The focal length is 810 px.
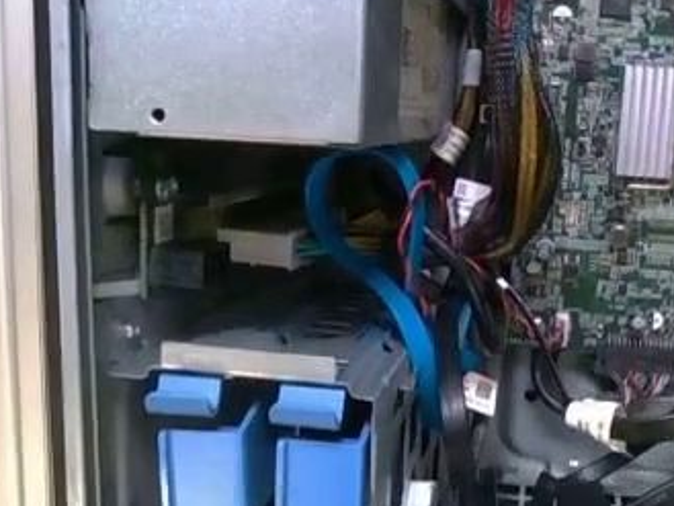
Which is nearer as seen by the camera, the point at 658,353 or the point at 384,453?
the point at 384,453

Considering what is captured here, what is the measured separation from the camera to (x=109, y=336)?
21.3 centimetres

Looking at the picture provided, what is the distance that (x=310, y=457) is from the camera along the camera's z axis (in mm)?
199

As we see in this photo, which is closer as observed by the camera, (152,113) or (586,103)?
(152,113)

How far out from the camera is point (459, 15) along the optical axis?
0.974ft

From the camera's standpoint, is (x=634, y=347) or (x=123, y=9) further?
(x=634, y=347)

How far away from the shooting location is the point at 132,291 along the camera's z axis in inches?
8.44

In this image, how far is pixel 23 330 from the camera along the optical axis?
39.8 centimetres

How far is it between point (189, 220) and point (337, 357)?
0.207ft

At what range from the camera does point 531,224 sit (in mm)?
248

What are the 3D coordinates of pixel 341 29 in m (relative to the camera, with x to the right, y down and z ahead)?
(0.001, -0.046, 0.171)

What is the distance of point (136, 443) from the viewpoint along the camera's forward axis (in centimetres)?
22.7

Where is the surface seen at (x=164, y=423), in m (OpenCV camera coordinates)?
(-0.042, 0.042, 0.208)

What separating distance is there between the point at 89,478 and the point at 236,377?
4.2 centimetres

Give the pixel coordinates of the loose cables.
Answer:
(484, 173)

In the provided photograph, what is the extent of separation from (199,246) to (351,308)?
5.1cm

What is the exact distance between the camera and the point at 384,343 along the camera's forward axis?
0.744ft

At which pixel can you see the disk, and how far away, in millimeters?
[216, 461], 206 millimeters

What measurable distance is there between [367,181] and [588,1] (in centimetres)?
11.3
